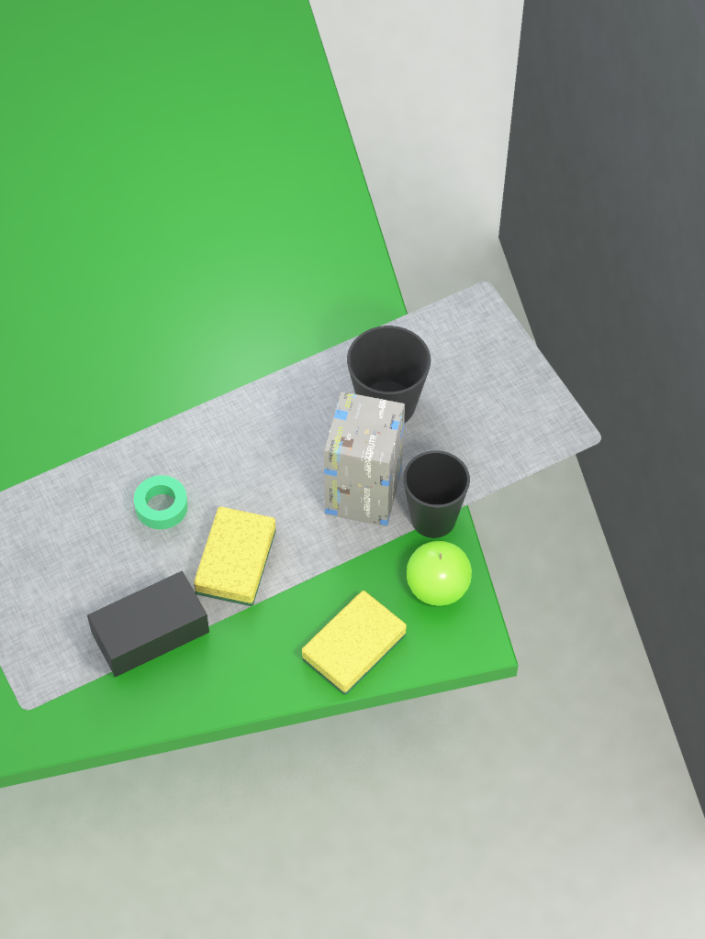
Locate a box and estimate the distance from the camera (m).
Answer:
(363, 458), 1.919 m

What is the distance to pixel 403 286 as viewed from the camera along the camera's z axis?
311.7cm

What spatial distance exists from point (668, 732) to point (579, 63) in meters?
0.94

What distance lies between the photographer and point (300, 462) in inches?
81.36

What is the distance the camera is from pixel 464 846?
2.61m

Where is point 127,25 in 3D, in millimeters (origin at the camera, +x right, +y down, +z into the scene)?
(-287, -566, 2413)

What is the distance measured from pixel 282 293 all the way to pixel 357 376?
0.568 ft

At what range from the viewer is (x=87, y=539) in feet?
6.61

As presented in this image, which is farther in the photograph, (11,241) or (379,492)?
(11,241)

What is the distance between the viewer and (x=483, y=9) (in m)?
3.45

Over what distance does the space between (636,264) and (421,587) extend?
69.2 centimetres

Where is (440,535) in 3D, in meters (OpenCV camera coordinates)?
(0.093, 0.071, 2.013)

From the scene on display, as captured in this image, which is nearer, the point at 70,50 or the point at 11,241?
the point at 11,241

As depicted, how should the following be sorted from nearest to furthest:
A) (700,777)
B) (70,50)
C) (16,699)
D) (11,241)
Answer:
1. (16,699)
2. (11,241)
3. (70,50)
4. (700,777)

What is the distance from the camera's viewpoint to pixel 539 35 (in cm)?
267.2

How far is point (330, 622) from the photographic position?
1939mm

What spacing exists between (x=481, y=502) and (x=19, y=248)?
3.109ft

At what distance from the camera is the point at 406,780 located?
265.8 cm
